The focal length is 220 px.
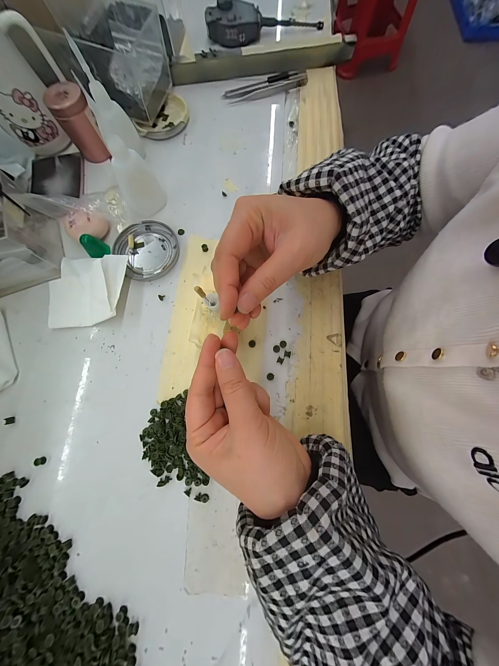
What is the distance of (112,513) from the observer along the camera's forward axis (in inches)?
8.35

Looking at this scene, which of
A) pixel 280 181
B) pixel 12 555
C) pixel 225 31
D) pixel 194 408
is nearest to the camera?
pixel 194 408

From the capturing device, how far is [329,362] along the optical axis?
240 millimetres

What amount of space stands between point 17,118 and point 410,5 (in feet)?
7.03

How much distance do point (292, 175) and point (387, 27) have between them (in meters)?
2.23

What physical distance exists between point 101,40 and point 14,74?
136mm

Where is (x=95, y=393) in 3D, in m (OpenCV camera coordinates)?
(-0.167, 0.065, 0.239)

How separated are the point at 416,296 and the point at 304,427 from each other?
173 millimetres

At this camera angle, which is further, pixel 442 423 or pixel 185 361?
pixel 185 361

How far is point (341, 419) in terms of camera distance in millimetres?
226

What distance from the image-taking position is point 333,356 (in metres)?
0.24

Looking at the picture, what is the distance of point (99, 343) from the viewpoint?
0.25 metres

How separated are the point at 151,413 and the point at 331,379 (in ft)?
0.63

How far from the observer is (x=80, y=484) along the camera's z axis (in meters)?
0.22

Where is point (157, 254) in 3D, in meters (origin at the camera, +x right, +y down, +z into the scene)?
(-0.115, -0.097, 0.277)

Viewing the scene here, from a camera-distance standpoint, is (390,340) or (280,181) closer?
(390,340)

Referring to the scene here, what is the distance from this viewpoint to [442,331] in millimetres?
189

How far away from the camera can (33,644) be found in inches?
7.07

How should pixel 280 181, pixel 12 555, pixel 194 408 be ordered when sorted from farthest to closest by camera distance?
pixel 280 181
pixel 12 555
pixel 194 408

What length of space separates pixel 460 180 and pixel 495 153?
0.03m

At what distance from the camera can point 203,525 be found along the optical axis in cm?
20.7

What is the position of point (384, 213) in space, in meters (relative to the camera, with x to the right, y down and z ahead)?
(0.124, -0.109, 0.203)

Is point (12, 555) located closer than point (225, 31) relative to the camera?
Yes
